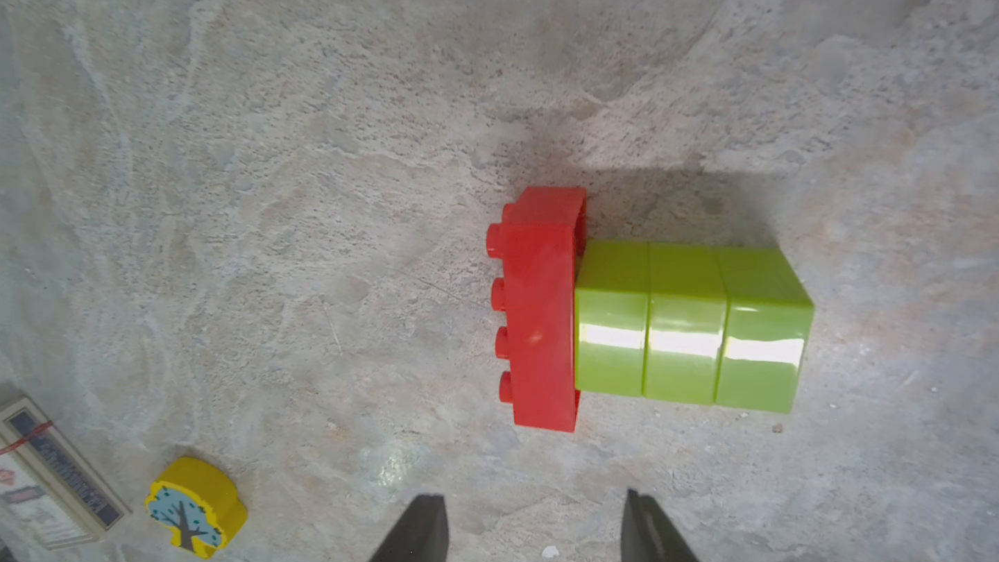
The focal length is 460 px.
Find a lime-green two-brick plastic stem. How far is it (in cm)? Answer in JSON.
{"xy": [694, 320], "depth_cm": 11.4}
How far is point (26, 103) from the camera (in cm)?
17.3
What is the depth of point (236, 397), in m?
0.216
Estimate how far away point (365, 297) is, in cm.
17.5
